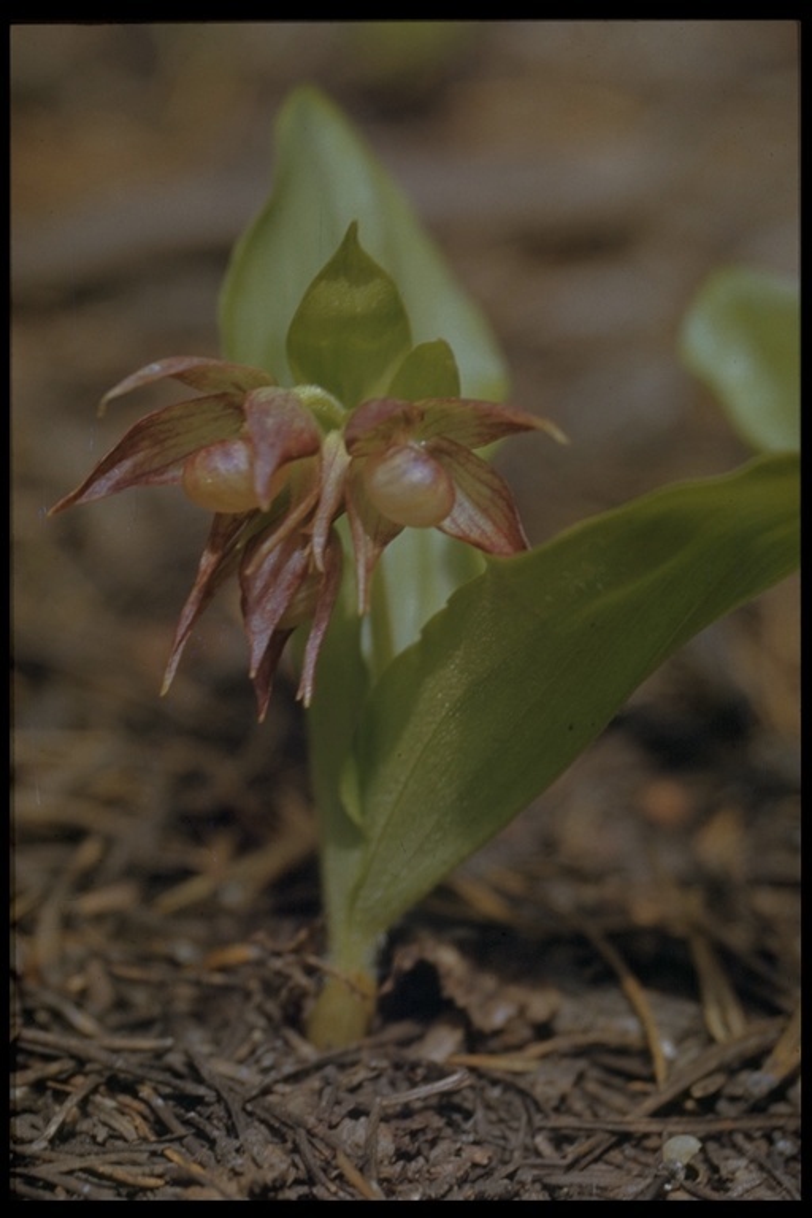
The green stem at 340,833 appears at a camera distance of 25.2 centimetres.
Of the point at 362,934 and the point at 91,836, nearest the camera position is the point at 362,934.
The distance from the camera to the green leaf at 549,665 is 22.7 centimetres.
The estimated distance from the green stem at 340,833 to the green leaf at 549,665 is 4.3 centimetres.
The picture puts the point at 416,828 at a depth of 24.3 centimetres.
